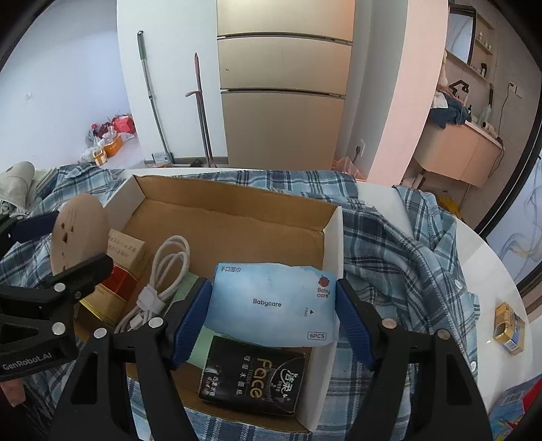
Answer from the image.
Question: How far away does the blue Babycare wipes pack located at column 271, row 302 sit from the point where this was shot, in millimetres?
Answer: Maybe 105 millimetres.

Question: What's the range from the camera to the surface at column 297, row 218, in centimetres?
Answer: It's roughly 20.6 centimetres from the lens.

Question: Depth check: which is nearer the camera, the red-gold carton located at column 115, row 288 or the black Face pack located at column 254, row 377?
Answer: Pretty sure it's the black Face pack.

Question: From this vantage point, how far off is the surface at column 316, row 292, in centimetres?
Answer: It's roughly 10.7 centimetres from the lens.

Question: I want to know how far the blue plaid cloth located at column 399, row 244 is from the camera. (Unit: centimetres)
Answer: That's 16.2 centimetres.

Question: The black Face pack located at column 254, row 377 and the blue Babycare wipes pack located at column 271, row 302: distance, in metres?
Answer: About 0.056 metres apart.

